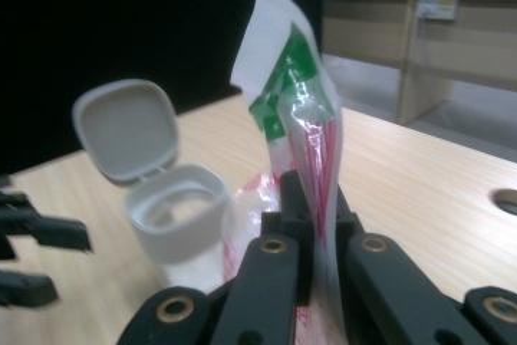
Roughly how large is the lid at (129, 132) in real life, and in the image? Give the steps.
Actual size: about 7.9 cm
Endpoints: (109, 84), (148, 175)
Size in pixels = sqrt((148 - 109)^2 + (175 - 84)^2) = 99 px
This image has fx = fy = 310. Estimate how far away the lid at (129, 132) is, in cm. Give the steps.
Distance = focal length * actual size / size in pixels = 310 * 7.9 / 99 = 24.7 cm
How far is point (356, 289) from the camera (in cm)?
6.6
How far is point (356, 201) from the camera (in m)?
0.373
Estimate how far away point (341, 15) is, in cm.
178.2
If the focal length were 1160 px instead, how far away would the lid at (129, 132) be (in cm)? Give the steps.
Distance = focal length * actual size / size in pixels = 1160 * 7.9 / 99 = 92.6 cm
